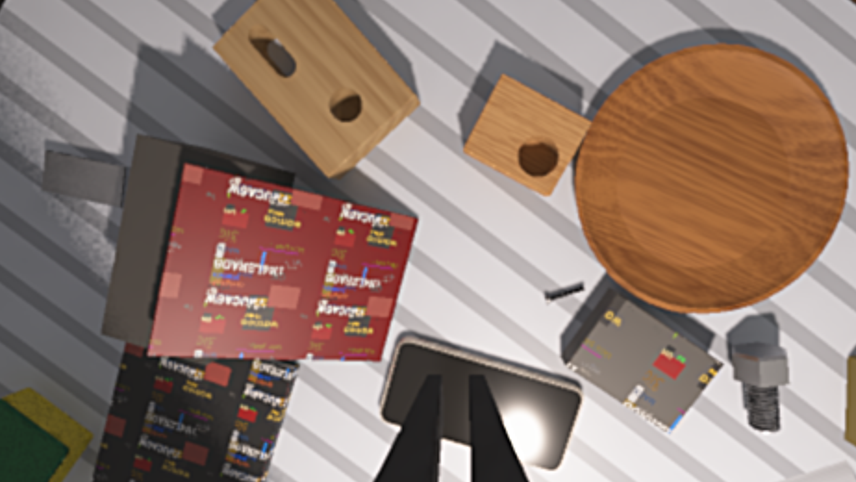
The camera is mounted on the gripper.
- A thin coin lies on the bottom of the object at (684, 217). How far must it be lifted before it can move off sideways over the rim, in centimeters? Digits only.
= 1.1
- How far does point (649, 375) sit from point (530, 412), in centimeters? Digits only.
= 8.6
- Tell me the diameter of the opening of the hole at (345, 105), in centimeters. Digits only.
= 2.2
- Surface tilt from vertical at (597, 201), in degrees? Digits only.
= 69
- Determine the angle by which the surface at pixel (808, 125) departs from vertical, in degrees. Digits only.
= 69
